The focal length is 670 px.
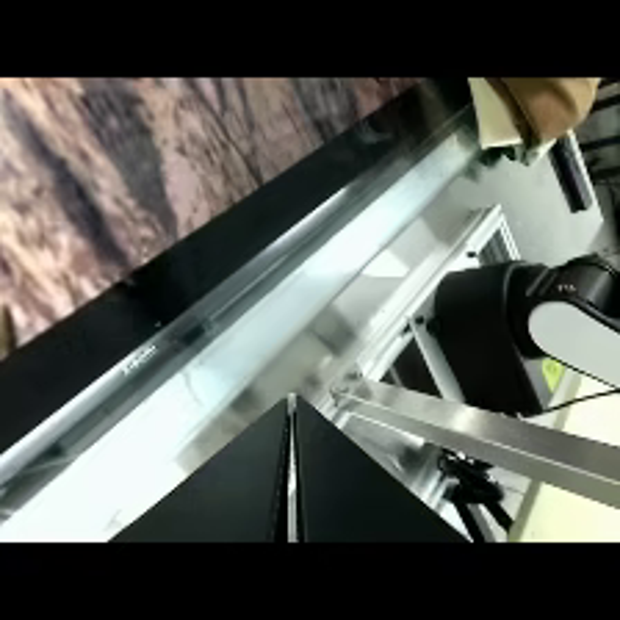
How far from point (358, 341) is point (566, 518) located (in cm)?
33.8

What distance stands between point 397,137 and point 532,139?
0.576ft

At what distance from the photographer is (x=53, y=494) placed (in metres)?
0.357

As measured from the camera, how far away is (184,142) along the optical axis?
0.444m

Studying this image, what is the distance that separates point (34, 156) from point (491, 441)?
29.7 cm

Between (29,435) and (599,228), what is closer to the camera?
(29,435)

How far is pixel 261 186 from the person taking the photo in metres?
0.505

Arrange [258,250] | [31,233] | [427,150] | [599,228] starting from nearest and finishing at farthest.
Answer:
[31,233] → [258,250] → [427,150] → [599,228]

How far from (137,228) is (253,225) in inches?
4.29

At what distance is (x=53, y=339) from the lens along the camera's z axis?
37.8 cm

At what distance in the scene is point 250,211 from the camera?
19.53 inches

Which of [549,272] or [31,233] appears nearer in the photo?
[31,233]

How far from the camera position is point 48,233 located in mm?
369

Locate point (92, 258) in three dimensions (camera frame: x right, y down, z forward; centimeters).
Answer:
(-11.5, -3.6, 38.8)

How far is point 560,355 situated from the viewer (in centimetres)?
54.3

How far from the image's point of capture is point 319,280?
53.0cm

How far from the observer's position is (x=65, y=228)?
37.7 cm

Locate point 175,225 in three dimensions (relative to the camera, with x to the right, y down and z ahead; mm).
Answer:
(-74, -62, 435)

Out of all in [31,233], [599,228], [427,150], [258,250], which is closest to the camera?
[31,233]

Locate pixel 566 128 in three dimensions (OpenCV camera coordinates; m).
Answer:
(0.291, -0.202, 0.699)

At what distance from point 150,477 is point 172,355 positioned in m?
0.078

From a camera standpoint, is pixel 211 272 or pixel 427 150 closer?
pixel 211 272

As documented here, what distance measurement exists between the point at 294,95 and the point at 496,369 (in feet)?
0.958
